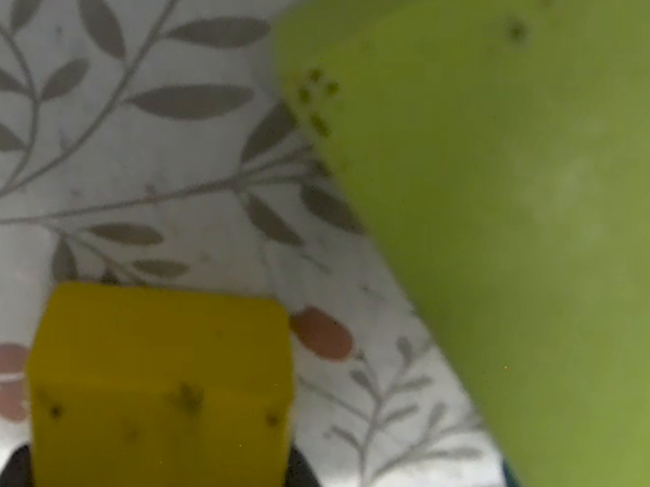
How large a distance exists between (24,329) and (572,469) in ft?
0.216

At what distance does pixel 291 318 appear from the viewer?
0.086 metres

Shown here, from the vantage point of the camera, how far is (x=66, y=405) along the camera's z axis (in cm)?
7.4

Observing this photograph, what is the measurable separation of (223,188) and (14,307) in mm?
35

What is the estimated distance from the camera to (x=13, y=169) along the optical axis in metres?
0.072

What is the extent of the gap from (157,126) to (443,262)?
3.2 centimetres

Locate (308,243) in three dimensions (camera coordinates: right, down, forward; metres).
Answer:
(-0.003, 0.000, 0.080)

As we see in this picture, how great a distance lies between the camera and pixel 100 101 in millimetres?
68

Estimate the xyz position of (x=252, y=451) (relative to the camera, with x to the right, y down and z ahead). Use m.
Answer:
(-0.009, 0.022, 0.081)

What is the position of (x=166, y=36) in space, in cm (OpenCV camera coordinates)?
(-1.6, -2.0, 6.4)

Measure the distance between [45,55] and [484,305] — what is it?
0.163ft

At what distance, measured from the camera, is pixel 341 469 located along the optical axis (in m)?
0.103

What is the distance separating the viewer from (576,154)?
0.059 metres

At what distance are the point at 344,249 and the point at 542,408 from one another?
24mm

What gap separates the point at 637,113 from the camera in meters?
0.057

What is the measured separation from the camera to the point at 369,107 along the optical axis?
0.179ft

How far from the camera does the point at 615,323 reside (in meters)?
0.069
